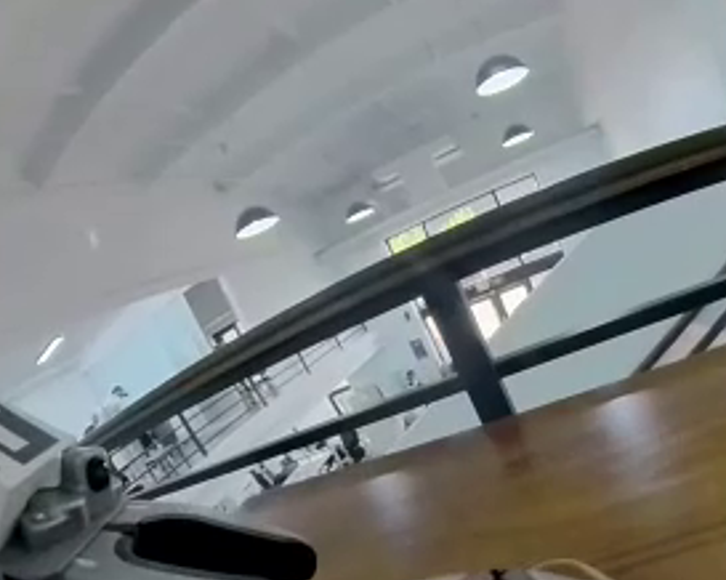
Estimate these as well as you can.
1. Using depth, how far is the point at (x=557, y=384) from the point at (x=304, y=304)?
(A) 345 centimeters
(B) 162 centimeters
B
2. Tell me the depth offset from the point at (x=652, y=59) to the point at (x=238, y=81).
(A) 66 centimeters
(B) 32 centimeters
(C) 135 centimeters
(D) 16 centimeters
C
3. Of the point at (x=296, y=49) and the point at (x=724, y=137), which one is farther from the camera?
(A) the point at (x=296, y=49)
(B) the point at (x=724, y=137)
A
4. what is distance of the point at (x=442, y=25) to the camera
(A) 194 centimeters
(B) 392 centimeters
B
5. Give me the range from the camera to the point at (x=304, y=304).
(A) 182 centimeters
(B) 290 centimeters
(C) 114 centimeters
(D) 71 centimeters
D
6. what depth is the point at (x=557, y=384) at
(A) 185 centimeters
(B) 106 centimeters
A
